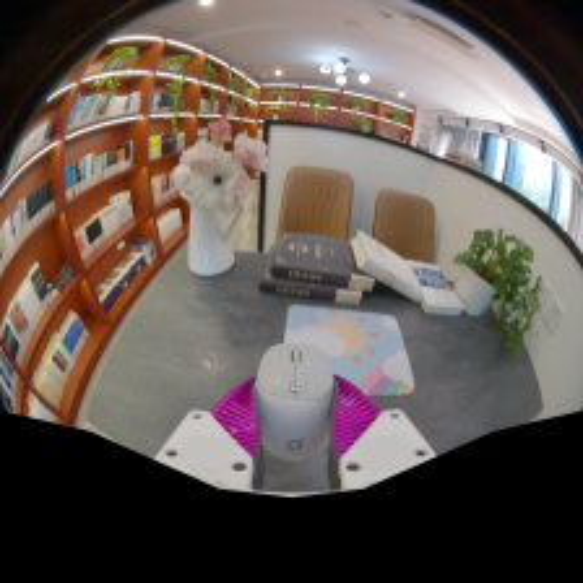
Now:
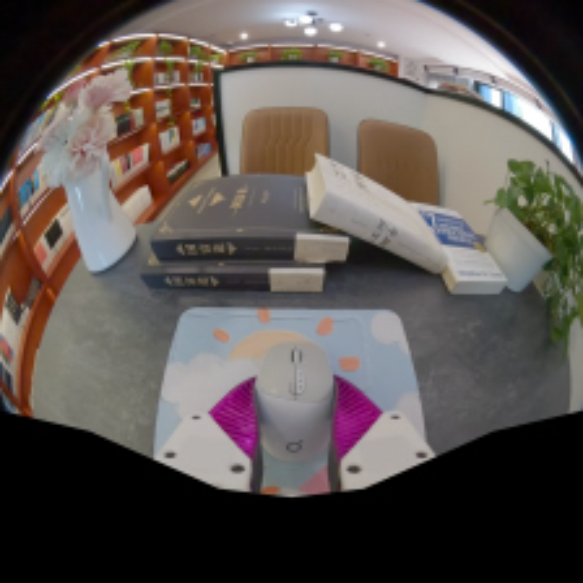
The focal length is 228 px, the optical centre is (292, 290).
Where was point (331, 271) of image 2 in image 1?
[364, 295]
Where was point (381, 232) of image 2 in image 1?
[388, 278]
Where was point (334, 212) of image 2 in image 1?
[369, 266]
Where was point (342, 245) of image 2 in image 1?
[370, 283]
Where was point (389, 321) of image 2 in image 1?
[391, 320]
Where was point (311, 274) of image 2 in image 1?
[355, 295]
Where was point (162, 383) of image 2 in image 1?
[283, 338]
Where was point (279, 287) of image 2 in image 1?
[339, 300]
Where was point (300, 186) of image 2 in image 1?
[348, 248]
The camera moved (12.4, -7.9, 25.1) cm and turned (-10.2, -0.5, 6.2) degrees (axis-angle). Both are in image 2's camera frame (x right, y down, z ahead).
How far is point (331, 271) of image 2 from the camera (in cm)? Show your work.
Same point in image 1: (364, 295)
Lens distortion: small
Without the rotation = (364, 295) rotated by (10.2, 0.5, -6.2) degrees = (365, 246)
Disparity in x = 365 − 331 = 34 px
Pixels from centre = 365 − 292 = 73 px
Depth = (focal length × move right − pixels from centre × move ahead) ÷ disparity = (228 × 12.4 − 73 × 25.1) ÷ 34 = (2827.2 − 1832.3) ÷ 34 = 994.9 ÷ 34 = 29.3 cm
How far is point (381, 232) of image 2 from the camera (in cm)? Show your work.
Same point in image 1: (388, 278)
Lens distortion: too large to triangulate
Depth by eye ≈ 23.9 cm
